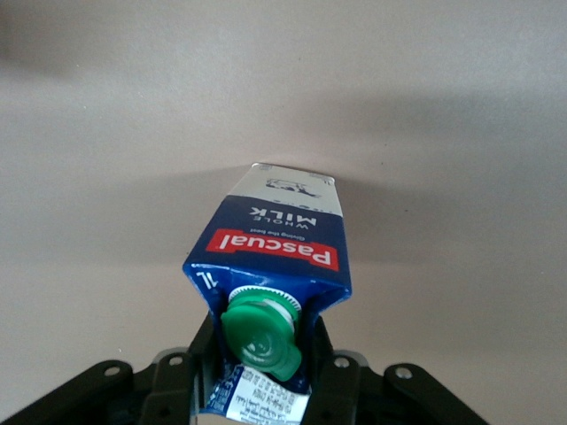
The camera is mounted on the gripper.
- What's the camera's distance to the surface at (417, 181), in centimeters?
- 31cm.
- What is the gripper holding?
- a blue and white milk carton
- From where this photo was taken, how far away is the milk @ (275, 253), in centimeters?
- 14cm.
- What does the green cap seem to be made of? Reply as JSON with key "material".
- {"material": "plastic"}
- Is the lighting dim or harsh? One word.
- Dim
